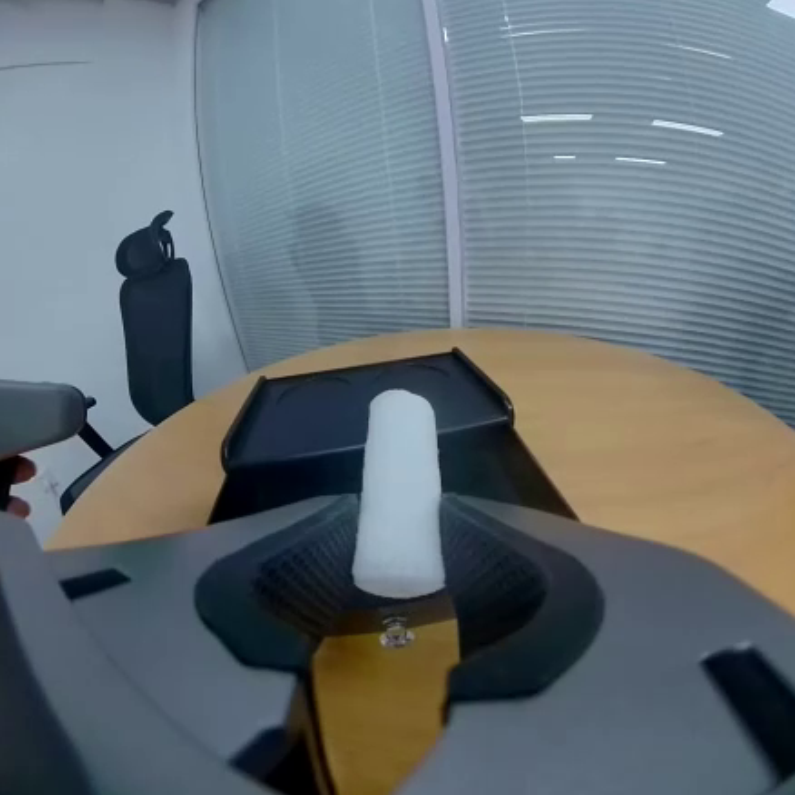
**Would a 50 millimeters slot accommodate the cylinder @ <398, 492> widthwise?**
Yep

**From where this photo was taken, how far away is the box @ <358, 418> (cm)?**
Around 23 centimeters.

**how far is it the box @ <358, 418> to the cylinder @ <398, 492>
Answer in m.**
0.13 meters

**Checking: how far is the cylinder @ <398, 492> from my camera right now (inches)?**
I'd estimate 4 inches.

